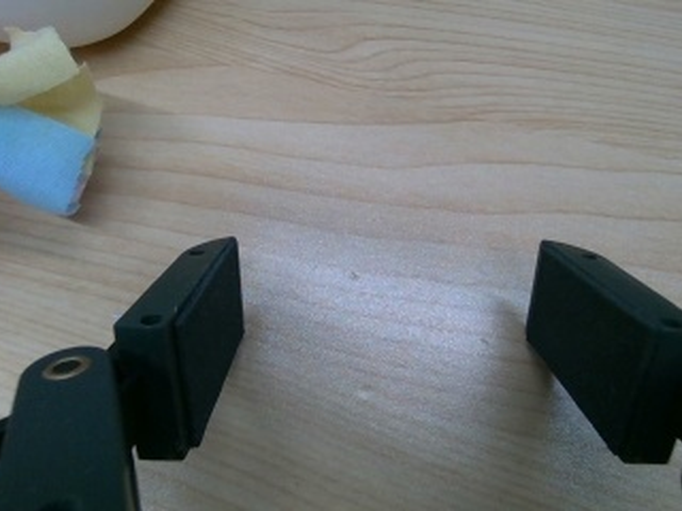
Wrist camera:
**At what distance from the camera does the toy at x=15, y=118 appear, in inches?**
4.0 in

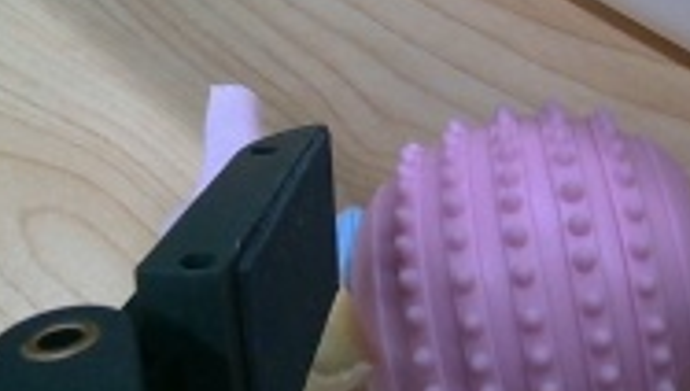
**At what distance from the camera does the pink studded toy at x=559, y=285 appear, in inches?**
3.9 in

